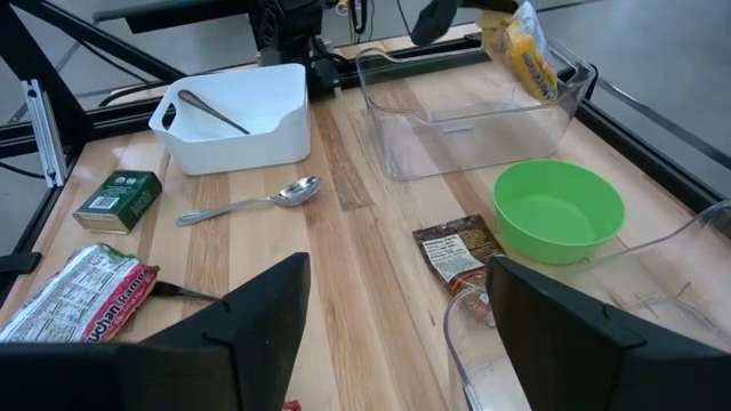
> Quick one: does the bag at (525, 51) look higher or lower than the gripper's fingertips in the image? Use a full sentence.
The bag at (525, 51) is higher in the image.
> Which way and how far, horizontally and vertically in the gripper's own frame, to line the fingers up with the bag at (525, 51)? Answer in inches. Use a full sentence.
Aligning the claw with the bag at (525, 51) in the end effector's frame takes 6.3 inches right and 2.9 inches up.
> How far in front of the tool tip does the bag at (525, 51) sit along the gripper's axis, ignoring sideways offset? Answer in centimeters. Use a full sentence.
Moving straight along its axis, the tool tip reaches the level of the bag at (525, 51) after 33.3 centimeters.
